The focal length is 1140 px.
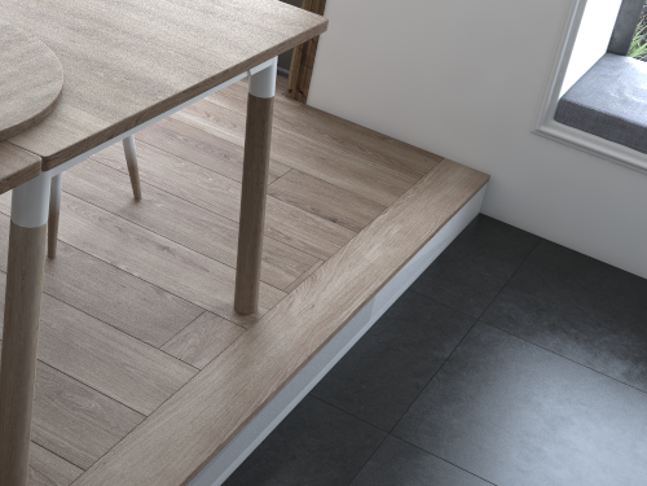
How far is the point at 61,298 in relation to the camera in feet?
8.78

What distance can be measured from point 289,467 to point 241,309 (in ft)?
1.34

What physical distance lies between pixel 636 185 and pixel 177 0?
170cm

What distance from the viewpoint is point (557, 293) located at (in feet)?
11.1

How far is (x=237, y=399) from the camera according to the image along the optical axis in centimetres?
249

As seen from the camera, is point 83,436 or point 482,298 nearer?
point 83,436

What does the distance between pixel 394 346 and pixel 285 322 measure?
0.37 metres

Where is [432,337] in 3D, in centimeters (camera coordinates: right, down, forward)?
(29, 25, 307)

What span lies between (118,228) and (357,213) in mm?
704

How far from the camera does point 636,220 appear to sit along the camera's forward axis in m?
3.50

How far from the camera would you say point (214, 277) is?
2.87m

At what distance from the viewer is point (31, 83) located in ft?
6.05

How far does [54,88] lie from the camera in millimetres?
1842

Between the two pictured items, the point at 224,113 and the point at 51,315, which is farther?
the point at 224,113

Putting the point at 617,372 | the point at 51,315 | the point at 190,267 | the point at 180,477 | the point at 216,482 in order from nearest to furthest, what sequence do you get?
the point at 180,477 < the point at 216,482 < the point at 51,315 < the point at 190,267 < the point at 617,372

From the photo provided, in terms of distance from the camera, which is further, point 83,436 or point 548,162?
point 548,162

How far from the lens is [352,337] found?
116 inches

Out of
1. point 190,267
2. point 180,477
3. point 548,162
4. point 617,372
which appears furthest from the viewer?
point 548,162

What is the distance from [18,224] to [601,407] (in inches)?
66.2

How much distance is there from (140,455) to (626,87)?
209 cm

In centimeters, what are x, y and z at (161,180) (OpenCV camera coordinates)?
(-46, -18, 324)

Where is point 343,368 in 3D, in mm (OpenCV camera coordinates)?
(51, 309, 2883)

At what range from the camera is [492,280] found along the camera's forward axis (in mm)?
3382
